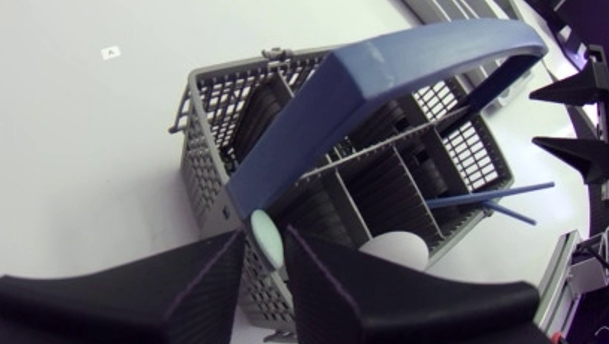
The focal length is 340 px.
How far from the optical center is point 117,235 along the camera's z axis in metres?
0.224

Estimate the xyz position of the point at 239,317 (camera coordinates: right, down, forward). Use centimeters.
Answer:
(-4.6, 11.1, 23.6)

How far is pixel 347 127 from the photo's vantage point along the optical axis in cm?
9.6

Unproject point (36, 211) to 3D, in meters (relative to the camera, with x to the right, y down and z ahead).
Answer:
(-0.204, 0.035, 0.200)

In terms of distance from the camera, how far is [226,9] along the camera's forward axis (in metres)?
0.358

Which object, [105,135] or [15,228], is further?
[105,135]

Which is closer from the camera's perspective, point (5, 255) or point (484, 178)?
point (5, 255)

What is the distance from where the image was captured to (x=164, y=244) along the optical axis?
9.31 inches

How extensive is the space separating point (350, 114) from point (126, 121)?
0.785 feet

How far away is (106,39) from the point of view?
0.922ft

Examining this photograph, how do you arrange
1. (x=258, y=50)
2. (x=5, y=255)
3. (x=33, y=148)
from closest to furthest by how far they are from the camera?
(x=5, y=255)
(x=33, y=148)
(x=258, y=50)

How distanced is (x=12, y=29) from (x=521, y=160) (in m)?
0.736

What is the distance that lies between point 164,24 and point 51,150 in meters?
0.181

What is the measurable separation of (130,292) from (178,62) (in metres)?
0.302

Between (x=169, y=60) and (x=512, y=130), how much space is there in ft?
1.790

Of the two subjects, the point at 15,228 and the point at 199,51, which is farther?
the point at 199,51

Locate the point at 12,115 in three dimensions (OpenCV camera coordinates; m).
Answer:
(-0.255, -0.046, 0.214)

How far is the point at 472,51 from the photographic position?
0.100 m

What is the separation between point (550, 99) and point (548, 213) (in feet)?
1.008

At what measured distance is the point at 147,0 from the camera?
12.59 inches

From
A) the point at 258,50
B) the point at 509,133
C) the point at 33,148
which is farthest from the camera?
the point at 509,133

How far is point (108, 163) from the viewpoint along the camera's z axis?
0.240m

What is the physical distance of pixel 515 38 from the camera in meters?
0.125
